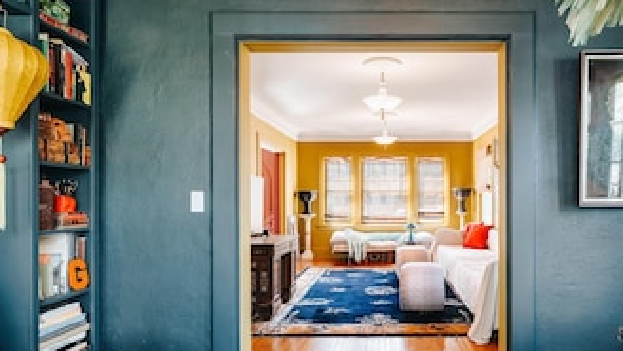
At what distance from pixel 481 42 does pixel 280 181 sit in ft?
20.6

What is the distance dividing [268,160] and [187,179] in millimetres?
5352

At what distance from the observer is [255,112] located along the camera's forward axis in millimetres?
7011

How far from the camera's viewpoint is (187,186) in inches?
107

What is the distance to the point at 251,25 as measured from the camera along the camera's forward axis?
8.74ft

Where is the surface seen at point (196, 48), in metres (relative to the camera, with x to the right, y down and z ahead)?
(-0.61, -0.70, 2.73)

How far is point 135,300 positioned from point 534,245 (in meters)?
2.21

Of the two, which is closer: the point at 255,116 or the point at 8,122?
the point at 8,122

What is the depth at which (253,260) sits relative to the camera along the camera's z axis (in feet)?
15.4

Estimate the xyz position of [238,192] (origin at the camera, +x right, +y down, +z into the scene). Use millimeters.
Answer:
(-380, 98, 2691)

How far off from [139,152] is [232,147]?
0.51m

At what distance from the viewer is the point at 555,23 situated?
2392mm

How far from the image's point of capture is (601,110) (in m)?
2.33

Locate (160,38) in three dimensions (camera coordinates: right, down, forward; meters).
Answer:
(-0.80, -0.75, 2.76)

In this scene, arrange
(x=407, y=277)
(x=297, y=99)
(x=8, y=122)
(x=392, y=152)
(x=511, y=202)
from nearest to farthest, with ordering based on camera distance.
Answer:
(x=8, y=122) < (x=511, y=202) < (x=407, y=277) < (x=297, y=99) < (x=392, y=152)

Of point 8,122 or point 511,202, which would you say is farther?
point 511,202

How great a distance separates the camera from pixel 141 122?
277cm

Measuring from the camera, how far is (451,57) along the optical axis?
4435 mm

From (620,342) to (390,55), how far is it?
3.09 metres

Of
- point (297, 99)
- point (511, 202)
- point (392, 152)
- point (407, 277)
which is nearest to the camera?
point (511, 202)

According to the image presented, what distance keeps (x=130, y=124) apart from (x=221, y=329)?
1.23m

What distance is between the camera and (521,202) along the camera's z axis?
2.42 metres

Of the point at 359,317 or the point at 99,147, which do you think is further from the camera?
the point at 359,317
